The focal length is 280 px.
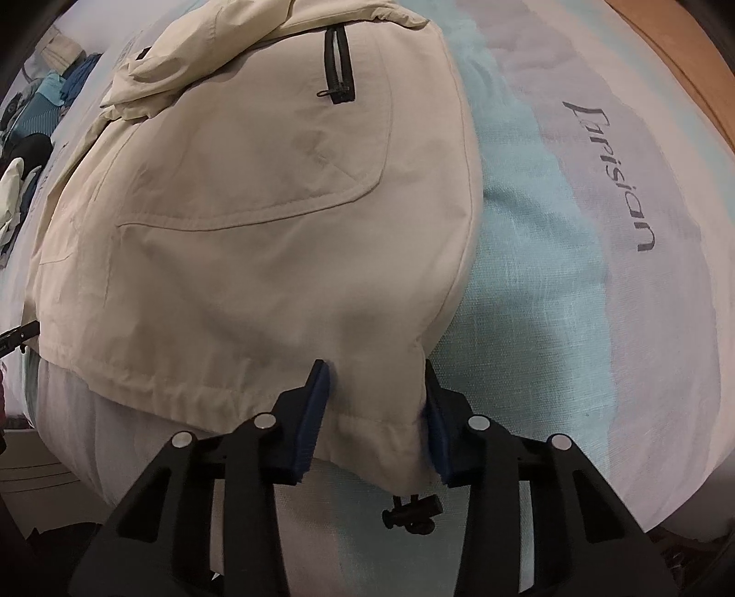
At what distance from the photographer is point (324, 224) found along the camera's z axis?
159mm

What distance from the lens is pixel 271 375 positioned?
0.15 metres

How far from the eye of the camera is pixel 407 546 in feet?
0.40

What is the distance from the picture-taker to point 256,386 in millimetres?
148

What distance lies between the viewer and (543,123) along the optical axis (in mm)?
174

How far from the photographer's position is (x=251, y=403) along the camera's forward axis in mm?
145
